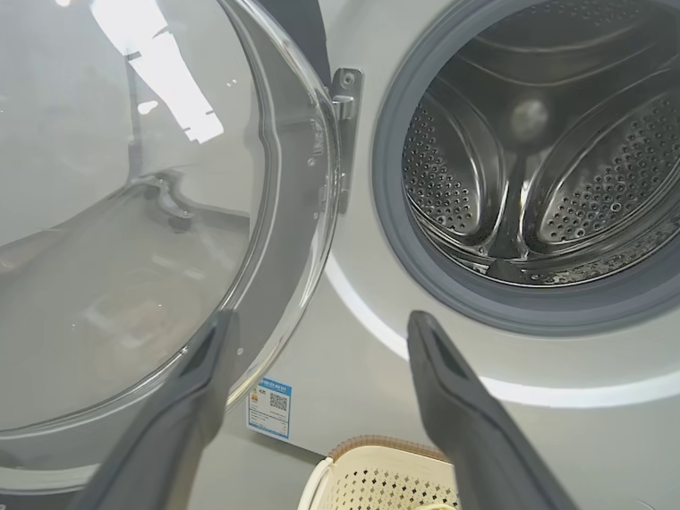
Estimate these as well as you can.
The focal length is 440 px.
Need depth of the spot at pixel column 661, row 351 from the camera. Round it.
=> Maybe 42 cm.
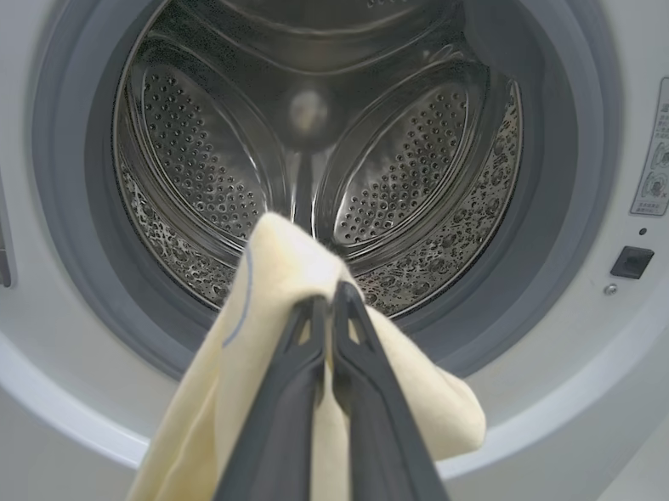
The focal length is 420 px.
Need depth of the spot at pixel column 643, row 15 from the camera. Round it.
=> Maybe 20 cm.
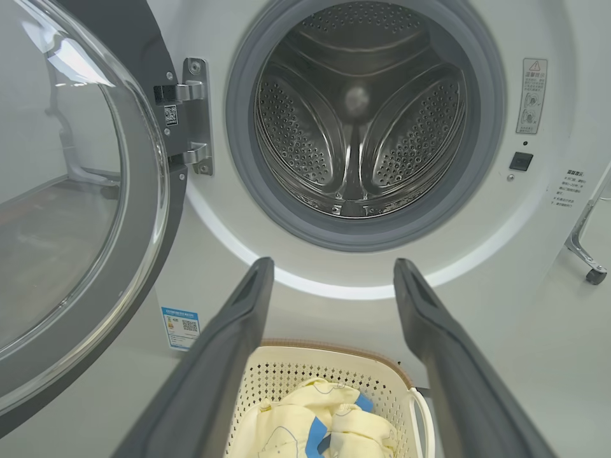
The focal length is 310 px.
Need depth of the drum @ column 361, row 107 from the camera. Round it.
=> Maybe 66 cm.
